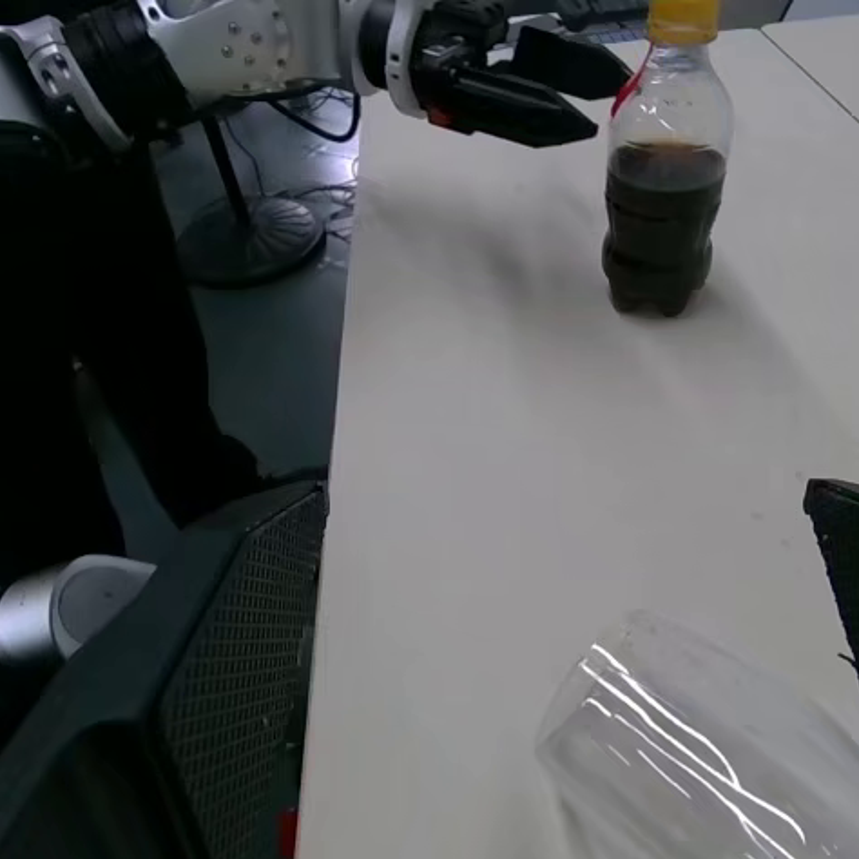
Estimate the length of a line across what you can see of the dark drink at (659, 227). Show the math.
True size ≈ 5.0 cm
Edge pixels: (609, 220), (709, 235)
Size in pixels = sqrt((709 - 609)^2 + (235 - 220)^2) = 101 px
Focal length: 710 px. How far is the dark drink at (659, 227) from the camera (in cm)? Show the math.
Depth = focal length * true size / size in pixels = 710 * 5.0 / 101 = 35.1 cm
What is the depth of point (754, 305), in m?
0.393
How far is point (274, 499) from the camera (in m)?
0.091
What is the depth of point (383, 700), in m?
0.258
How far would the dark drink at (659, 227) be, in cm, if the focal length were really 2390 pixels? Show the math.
Depth = focal length * true size / size in pixels = 2390 * 5.0 / 101 = 118.3 cm
